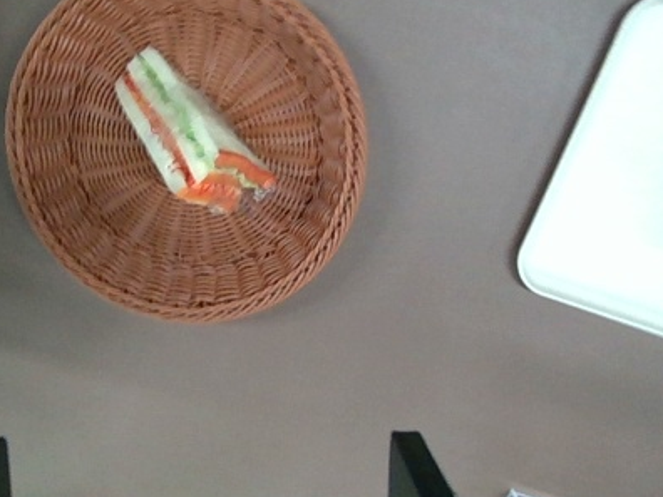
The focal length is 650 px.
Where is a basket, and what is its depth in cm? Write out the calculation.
Location: (171, 260)
Endpoints: (7, 139), (365, 139)
Span in pixels = 365 - 7 = 358 px
True span ≈ 29.2 cm
Depth = focal length × true span / span in pixels = 650 × 29.2 / 358 = 53.0 cm
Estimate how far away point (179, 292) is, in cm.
57.2
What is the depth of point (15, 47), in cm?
56.6
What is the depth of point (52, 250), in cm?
55.1
